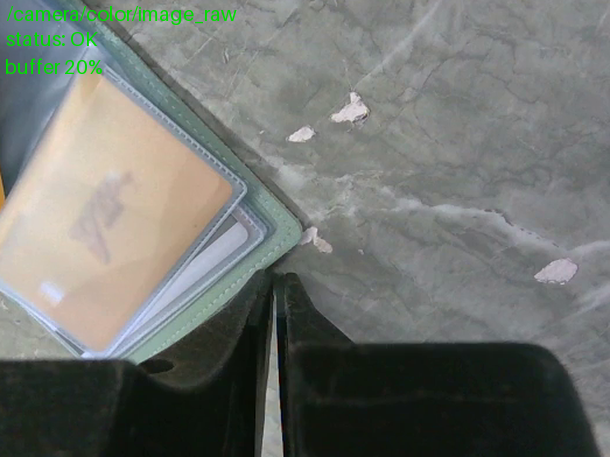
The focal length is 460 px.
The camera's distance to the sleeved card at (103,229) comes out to 143mm.
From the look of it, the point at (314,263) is 148mm from the camera.
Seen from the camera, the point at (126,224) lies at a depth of 142mm.
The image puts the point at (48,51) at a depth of 131mm.
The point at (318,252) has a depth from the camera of 146mm.
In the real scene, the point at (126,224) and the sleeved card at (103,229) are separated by 8mm, point to point.
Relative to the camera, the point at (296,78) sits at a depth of 128mm.
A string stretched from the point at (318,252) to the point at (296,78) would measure 53mm.
